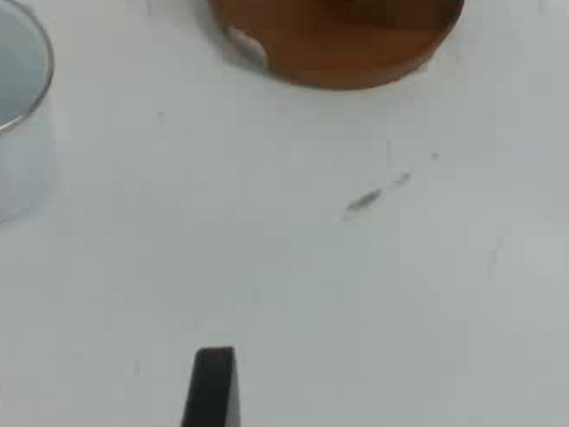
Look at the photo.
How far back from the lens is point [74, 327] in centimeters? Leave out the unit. 46.9
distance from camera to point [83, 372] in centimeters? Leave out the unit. 45.9
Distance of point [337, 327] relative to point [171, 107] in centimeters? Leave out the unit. 14.6
